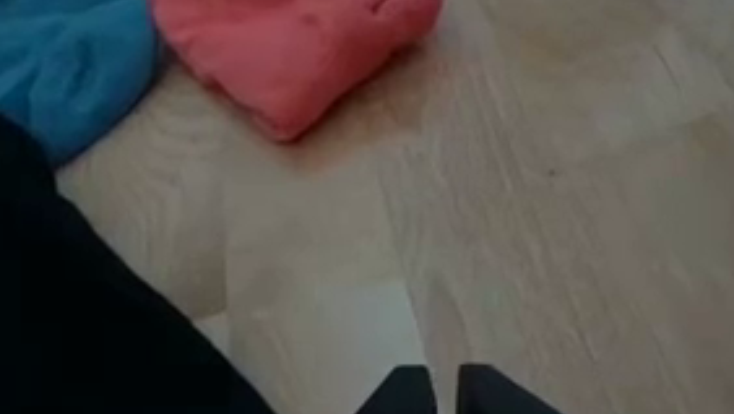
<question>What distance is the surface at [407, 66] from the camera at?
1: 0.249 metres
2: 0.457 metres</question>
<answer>1</answer>
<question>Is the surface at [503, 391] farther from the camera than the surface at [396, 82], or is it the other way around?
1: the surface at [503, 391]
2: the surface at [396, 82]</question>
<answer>2</answer>
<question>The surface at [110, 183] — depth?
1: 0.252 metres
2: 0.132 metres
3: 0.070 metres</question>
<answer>1</answer>
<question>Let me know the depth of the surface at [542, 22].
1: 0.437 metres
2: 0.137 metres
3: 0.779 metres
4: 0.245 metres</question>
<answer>4</answer>
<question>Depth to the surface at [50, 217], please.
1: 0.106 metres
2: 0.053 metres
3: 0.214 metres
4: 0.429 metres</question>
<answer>3</answer>
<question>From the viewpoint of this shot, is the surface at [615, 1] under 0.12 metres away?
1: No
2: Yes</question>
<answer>1</answer>
